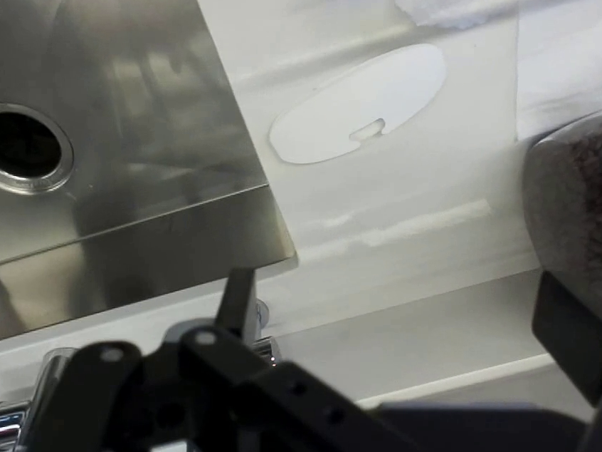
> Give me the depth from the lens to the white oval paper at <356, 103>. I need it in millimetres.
Approximately 412 mm
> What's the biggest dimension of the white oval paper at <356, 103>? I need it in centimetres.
Approximately 15 cm
